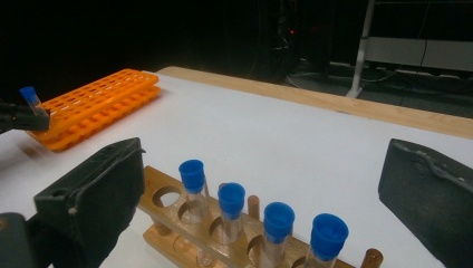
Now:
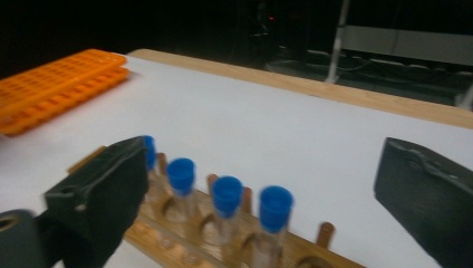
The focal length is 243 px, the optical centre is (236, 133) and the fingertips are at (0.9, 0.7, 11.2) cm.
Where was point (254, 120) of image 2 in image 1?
[283, 137]
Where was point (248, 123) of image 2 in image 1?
[277, 141]
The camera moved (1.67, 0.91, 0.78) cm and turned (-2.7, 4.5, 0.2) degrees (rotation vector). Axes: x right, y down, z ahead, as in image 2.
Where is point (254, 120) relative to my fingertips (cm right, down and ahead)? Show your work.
Match in image 1: (283, 137)
Lens distortion: small
With the camera's turn undone = (283, 137) rotated by (2.7, -4.5, -0.2) degrees = (263, 125)
Parallax in x = 263 - 254 = 9 px, too small to triangulate
Depth by eye ≈ 37.7 cm
Right of the camera = (x - centre x) · depth / focal length = (254 - 236) · 37.7 / 243 = 2.8 cm
Down from the camera = (y - centre y) · depth / focal length = (120 - 133) · 37.7 / 243 = -2.0 cm
Offset = (right, down, depth) - fingertips = (2.8, -2.0, 37.7) - (0.9, 0.7, 11.2) = (1.9, -2.7, 26.5) cm
Between the fingers? no
